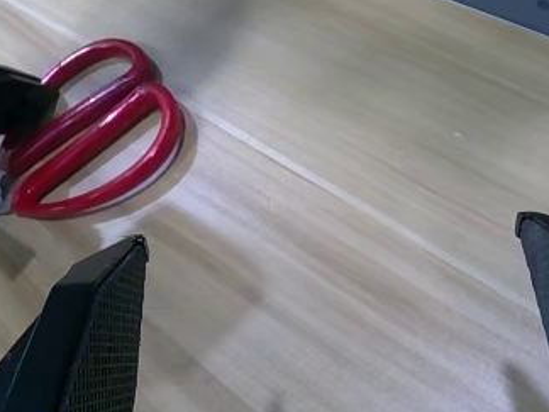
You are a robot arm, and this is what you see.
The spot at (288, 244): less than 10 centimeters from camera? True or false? False
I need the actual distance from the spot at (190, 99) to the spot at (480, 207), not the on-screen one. 12.9 centimeters
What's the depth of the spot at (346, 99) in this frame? 26.0 centimeters
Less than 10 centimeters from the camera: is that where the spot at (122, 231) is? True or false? False
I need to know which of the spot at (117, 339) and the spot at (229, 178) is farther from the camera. The spot at (229, 178)
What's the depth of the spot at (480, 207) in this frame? 22.4 centimeters
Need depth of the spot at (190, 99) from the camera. 28.3 centimeters
